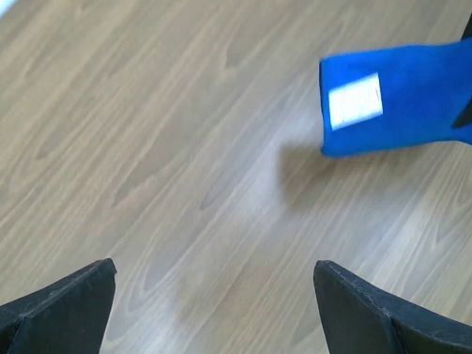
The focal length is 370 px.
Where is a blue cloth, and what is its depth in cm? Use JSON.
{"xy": [428, 83], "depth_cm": 25.3}
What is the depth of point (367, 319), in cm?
9.6
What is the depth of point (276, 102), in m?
0.39
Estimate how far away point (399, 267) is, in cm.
36.0
